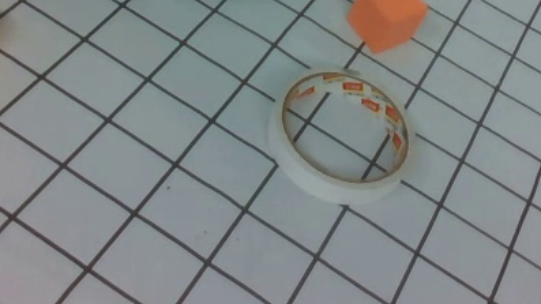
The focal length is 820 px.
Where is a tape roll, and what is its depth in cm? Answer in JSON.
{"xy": [349, 85], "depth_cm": 54.8}
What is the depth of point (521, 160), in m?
0.564
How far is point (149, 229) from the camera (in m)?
0.453
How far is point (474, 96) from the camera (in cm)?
59.0
